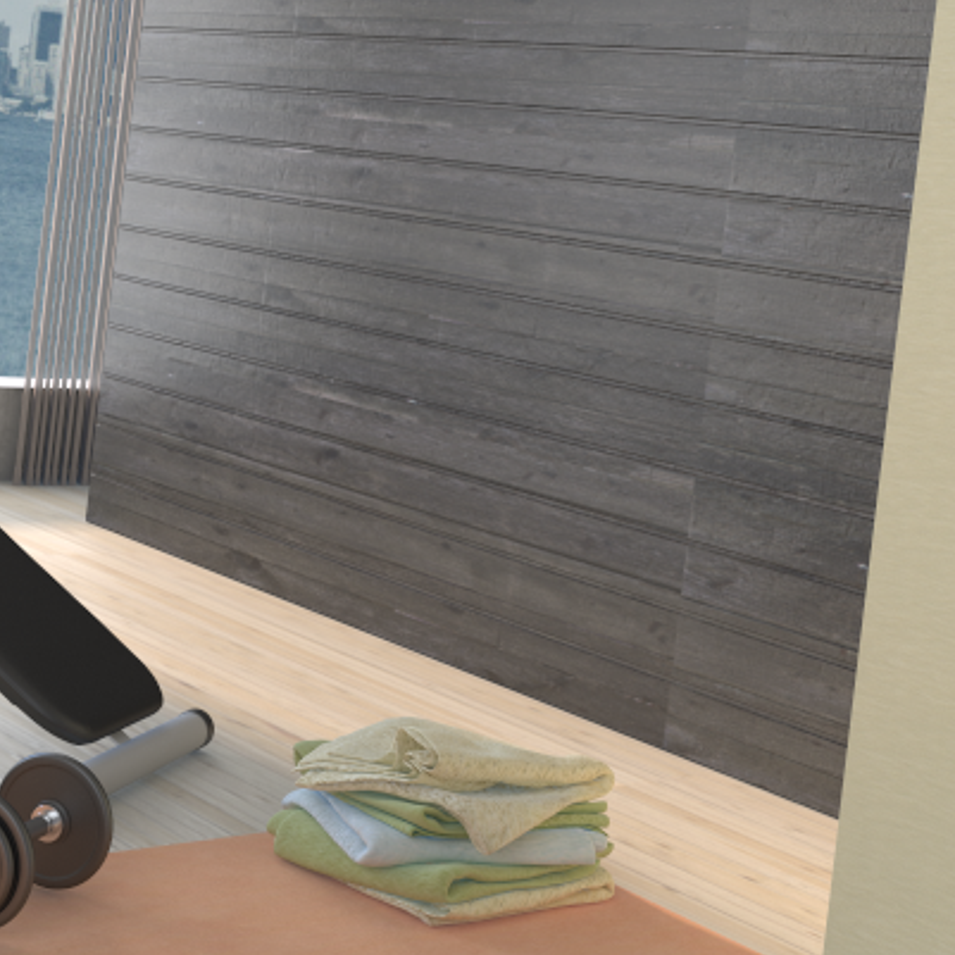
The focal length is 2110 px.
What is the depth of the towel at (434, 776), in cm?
303.8
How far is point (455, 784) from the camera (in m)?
2.95
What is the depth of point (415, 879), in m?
2.95
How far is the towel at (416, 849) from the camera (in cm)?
301.7
